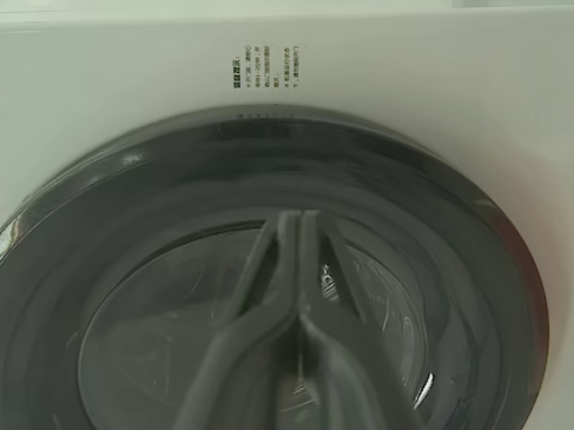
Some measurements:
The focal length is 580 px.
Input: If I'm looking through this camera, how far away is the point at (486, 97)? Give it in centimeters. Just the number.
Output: 42.9
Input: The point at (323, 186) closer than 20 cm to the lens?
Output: No.
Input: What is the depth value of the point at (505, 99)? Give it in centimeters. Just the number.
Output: 43.2
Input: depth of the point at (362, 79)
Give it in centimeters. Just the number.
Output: 41.5
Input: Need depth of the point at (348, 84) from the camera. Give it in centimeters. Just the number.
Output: 41.5
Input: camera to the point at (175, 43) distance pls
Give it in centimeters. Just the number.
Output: 39.6
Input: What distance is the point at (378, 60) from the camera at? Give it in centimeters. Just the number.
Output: 41.2
